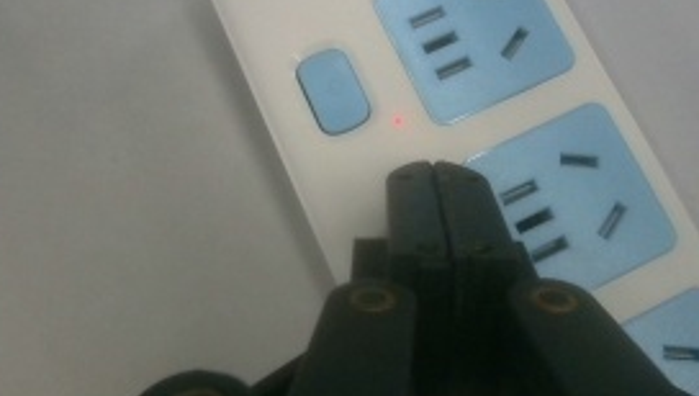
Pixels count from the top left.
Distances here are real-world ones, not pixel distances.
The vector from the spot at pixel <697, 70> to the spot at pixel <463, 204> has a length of 104 mm.
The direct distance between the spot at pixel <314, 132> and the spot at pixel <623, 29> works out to 92 mm.
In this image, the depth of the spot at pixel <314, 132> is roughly 116 mm.
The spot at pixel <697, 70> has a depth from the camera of 143 mm.
